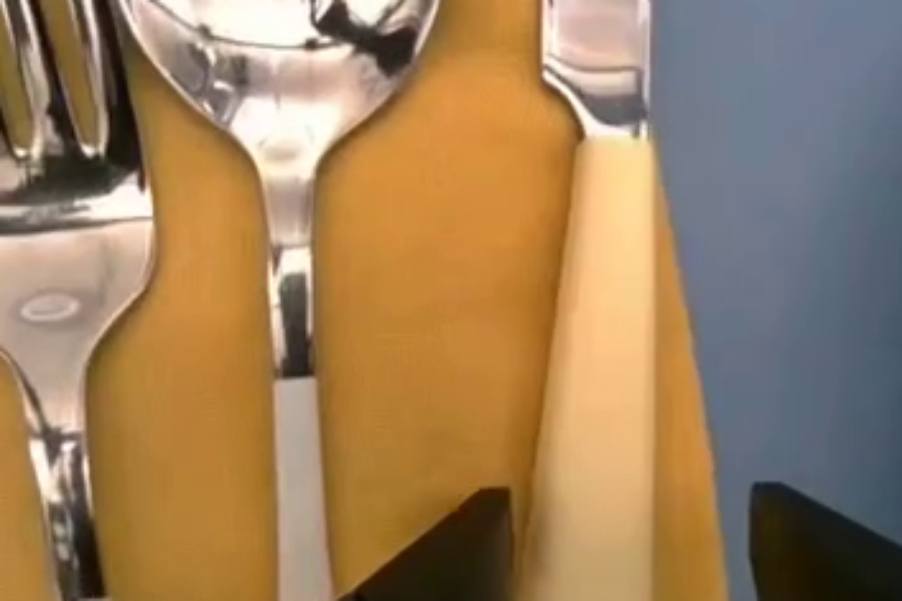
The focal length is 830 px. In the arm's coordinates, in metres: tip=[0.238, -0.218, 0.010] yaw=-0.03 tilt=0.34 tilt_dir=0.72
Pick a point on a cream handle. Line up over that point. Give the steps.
Cream handle: at (592, 413)
Where the gripper would land: (623, 512)
Gap right in the image ≈ -0.004 m
Gap up in the image ≈ 0.014 m
Image right, in the arm's axes = (cos(yaw), sin(yaw)) = (cos(-0.03), sin(-0.03)) = (1.000, -0.030)
Image up, in the arm's axes = (-sin(yaw), cos(yaw)) = (0.030, 1.000)
Move = gap right · image right + gap up · image up = -0.004 · (1.000, -0.030) + 0.014 · (0.030, 1.000) = (-0.004, 0.014) m
Target = tip + move = (0.238, -0.218) + (-0.004, 0.014) = (0.234, -0.204) m
Distance to move = √((-0.004)² + 0.014²) = 0.015 m
Lined up before the move (within 0.02 m)? 0.015 < 0.02, so yes
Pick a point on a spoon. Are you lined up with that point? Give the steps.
Spoon: at (273, 54)
Where the gripper would land: (623, 512)
Gap right in the image ≈ -0.042 m
Gap up in the image ≈ 0.059 m
Image right, in the arm's axes = (cos(yaw), sin(yaw)) = (cos(-0.03), sin(-0.03)) = (1.000, -0.030)
Image up, in the arm's axes = (-sin(yaw), cos(yaw)) = (0.030, 1.000)
Move = gap right · image right + gap up · image up = -0.042 · (1.000, -0.030) + 0.059 · (0.030, 1.000) = (-0.040, 0.060) m
Target = tip + move = (0.238, -0.218) + (-0.040, 0.060) = (0.198, -0.158) m
Distance to move = √((-0.040)² + 0.060²) = 0.072 m
Lined up (within 0.02 m)? 0.072 ≥ 0.02, so no
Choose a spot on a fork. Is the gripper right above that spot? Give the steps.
Fork: at (19, 207)
Where the gripper would land: (623, 512)
Gap right in the image ≈ -0.072 m
Gap up in the image ≈ 0.040 m
Image right, in the arm's axes = (cos(yaw), sin(yaw)) = (cos(-0.03), sin(-0.03)) = (1.000, -0.030)
Image up, in the arm's axes = (-sin(yaw), cos(yaw)) = (0.030, 1.000)
Move = gap right · image right + gap up · image up = -0.072 · (1.000, -0.030) + 0.040 · (0.030, 1.000) = (-0.071, 0.042) m
Target = tip + move = (0.238, -0.218) + (-0.071, 0.042) = (0.167, -0.176) m
Distance to move = √((-0.071)² + 0.042²) = 0.082 m
Lined up (within 0.02 m)? 0.082 ≥ 0.02, so no
